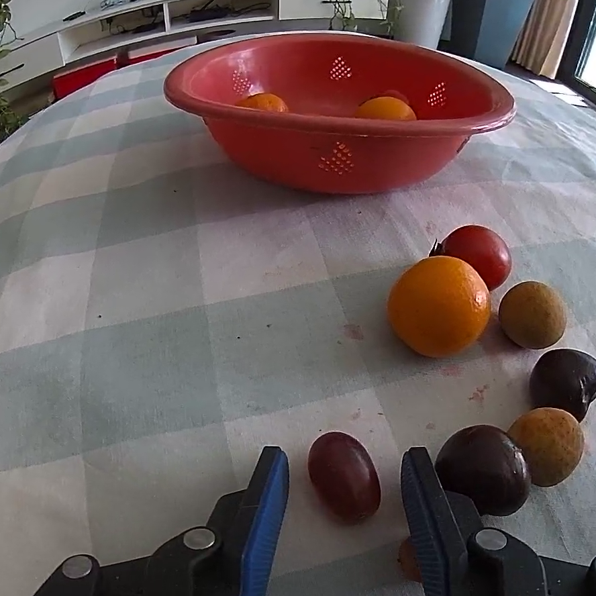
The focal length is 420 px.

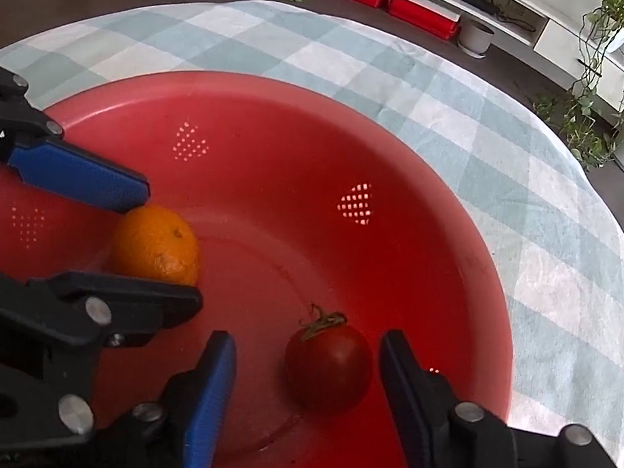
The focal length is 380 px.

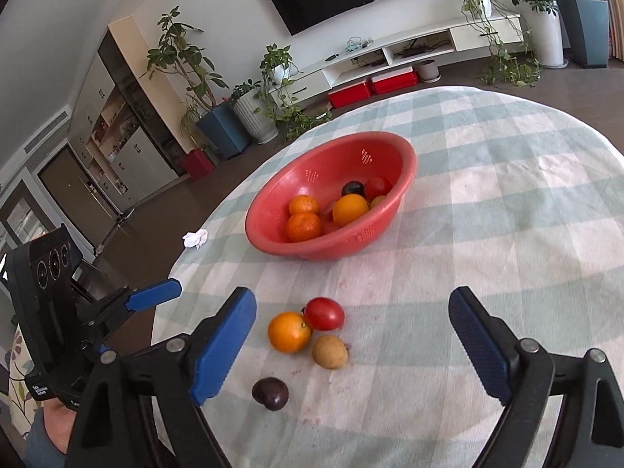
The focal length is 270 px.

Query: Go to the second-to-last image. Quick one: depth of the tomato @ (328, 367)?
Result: roughly 12.3 centimeters
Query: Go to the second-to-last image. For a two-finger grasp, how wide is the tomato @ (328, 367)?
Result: roughly 3.1 centimeters
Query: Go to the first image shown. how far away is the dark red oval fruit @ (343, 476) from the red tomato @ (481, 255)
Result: roughly 10.2 centimeters
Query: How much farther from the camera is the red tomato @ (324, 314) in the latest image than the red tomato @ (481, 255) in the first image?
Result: 4.7 centimeters
